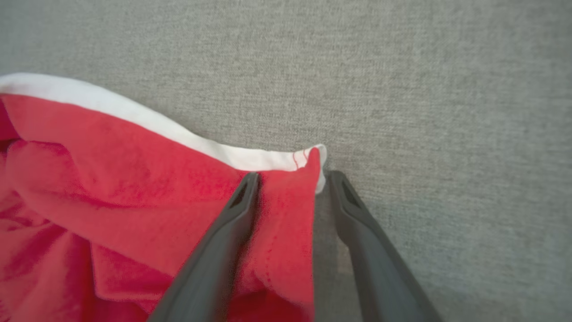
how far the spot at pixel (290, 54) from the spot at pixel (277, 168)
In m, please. Around 0.055 metres
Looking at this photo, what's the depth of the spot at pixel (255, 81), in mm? Around 108 millimetres
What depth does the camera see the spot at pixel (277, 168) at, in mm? Around 101 millimetres
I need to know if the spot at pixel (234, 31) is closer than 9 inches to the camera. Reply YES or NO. YES
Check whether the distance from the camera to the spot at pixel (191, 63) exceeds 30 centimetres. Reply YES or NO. NO
